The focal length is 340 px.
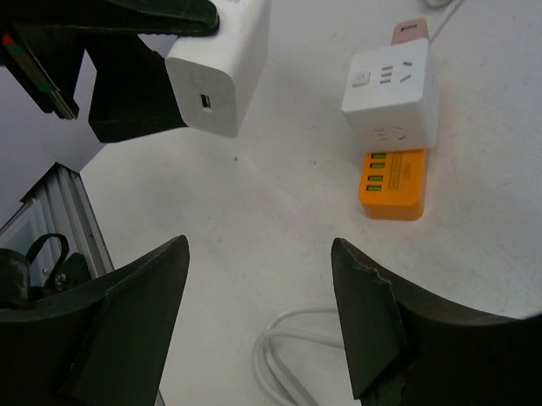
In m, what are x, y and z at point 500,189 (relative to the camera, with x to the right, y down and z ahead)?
(0.181, -0.010, 0.265)

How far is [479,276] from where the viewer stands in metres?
0.24

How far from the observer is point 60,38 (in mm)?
171

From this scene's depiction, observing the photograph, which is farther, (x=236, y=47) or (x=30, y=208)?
(x=30, y=208)

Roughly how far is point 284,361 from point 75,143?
1.776ft

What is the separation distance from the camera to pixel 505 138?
0.28 metres

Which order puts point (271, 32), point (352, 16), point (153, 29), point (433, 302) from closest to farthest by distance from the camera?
point (433, 302) < point (153, 29) < point (352, 16) < point (271, 32)

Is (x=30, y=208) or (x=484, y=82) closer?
(x=484, y=82)

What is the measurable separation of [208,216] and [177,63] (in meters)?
0.26

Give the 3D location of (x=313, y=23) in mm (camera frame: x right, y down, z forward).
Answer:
(58, -246, 466)

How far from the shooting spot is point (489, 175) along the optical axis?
274 millimetres

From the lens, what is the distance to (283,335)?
294 mm

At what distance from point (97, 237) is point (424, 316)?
49.6 cm

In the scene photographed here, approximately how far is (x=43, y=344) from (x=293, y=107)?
0.39m

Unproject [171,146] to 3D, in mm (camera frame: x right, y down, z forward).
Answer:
(-143, -81, 492)

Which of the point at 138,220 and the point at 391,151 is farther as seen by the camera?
the point at 138,220

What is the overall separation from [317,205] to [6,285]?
308 millimetres

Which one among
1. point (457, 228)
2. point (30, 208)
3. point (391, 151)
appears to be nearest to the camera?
point (457, 228)

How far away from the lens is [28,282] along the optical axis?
0.35 metres

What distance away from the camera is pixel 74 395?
7.0 centimetres

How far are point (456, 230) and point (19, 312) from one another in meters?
0.28

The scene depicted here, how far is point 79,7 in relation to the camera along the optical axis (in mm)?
131

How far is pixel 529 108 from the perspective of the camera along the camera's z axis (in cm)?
28.3
